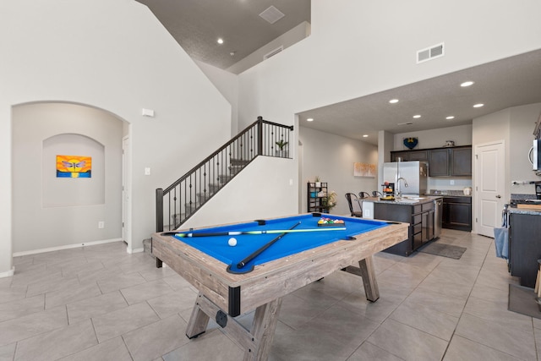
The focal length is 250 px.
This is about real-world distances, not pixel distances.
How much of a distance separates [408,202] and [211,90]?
4.56 m

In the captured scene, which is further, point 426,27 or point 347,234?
point 426,27

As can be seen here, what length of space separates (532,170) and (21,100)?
8.86 metres

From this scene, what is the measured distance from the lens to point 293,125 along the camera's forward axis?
5.92 meters

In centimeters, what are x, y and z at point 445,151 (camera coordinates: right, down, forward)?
(493, -81, 706)

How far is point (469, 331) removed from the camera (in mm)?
2068

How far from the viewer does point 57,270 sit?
348 cm

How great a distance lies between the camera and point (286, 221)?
2.76 m

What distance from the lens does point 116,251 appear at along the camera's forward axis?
4414 mm

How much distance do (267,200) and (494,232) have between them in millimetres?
3657

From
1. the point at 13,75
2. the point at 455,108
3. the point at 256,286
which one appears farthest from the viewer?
the point at 455,108

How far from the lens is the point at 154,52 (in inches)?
187

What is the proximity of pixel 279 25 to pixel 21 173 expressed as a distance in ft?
22.8

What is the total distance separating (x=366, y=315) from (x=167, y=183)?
13.3 ft

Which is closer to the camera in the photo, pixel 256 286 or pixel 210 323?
pixel 256 286

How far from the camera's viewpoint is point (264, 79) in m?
6.57

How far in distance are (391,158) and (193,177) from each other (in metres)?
6.20

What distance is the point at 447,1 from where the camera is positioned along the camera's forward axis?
12.0ft

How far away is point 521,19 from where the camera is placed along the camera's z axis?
10.3 feet

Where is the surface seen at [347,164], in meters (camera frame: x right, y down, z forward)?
(2.74, -0.58, 8.96)

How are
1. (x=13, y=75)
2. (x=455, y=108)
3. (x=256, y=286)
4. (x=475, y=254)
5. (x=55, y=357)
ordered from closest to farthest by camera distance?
(x=256, y=286)
(x=55, y=357)
(x=13, y=75)
(x=475, y=254)
(x=455, y=108)

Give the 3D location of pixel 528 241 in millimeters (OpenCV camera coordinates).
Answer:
(3038, 716, 2939)
